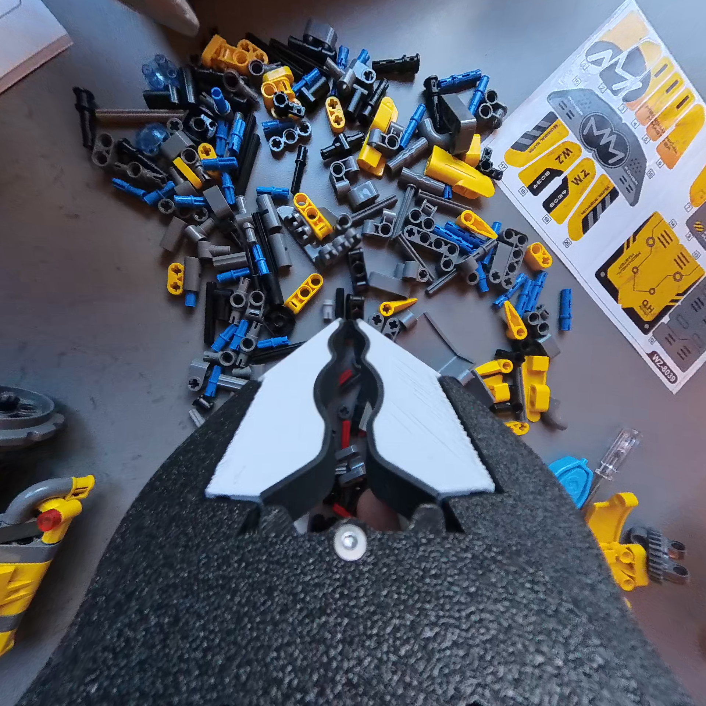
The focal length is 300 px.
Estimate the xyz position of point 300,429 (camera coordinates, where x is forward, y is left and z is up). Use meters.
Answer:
(0.078, 0.014, -0.020)

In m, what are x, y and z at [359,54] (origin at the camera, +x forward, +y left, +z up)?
(0.153, -0.003, 0.155)

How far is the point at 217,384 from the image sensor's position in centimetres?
14.8

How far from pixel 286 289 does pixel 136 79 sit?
12.1 cm

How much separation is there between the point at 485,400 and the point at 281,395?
0.109 metres

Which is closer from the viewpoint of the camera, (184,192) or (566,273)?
(184,192)

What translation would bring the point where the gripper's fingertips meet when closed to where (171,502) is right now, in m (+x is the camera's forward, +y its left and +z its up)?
(-0.091, 0.037, -0.045)

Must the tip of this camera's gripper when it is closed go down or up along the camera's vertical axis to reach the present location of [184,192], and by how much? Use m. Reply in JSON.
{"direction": "up", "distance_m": 0.063}

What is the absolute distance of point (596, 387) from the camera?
0.178 m

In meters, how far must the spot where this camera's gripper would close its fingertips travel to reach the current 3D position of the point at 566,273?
0.130

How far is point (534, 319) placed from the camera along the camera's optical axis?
16.7cm

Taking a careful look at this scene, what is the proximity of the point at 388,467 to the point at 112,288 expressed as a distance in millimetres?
160

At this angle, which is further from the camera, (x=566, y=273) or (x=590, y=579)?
(x=566, y=273)

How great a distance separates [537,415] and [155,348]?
21.3 centimetres

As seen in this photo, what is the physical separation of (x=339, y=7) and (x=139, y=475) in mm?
261

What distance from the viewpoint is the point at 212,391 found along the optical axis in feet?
0.491

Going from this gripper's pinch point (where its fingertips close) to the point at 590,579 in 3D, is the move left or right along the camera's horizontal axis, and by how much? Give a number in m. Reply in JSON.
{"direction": "right", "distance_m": 0.041}

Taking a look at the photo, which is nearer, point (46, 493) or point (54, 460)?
point (46, 493)

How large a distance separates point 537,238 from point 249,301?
16.3 cm

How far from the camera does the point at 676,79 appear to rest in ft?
0.566

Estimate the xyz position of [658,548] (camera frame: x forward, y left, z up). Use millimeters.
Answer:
(169, -174, -111)

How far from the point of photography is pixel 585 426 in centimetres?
17.9

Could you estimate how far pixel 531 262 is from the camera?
0.544 ft

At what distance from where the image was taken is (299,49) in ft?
0.481

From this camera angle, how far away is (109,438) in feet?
0.492

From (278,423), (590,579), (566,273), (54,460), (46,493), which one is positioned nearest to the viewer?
(590,579)

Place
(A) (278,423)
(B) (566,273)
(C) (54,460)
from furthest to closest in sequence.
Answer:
(B) (566,273)
(C) (54,460)
(A) (278,423)
